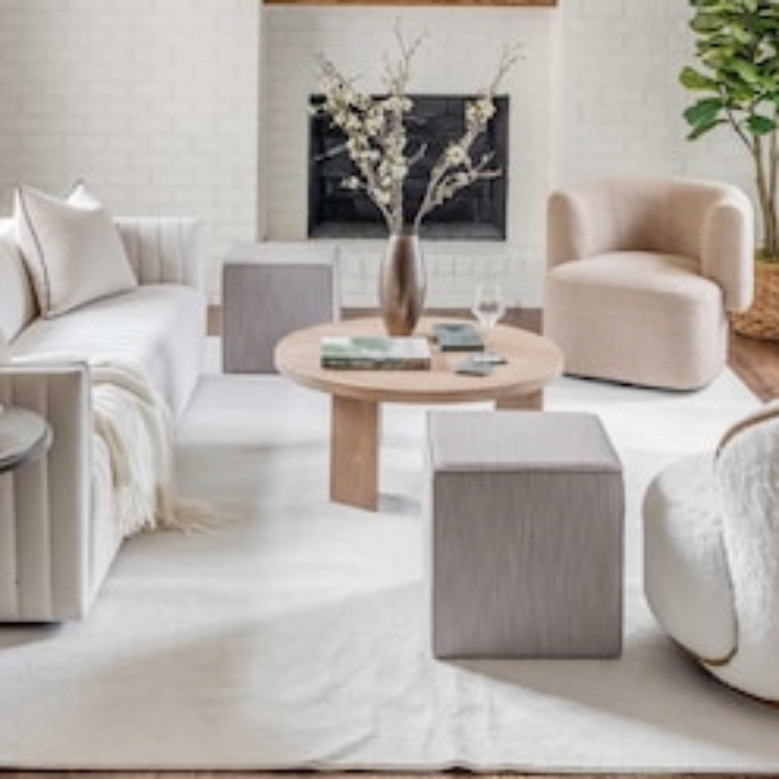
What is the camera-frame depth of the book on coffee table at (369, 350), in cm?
438.7
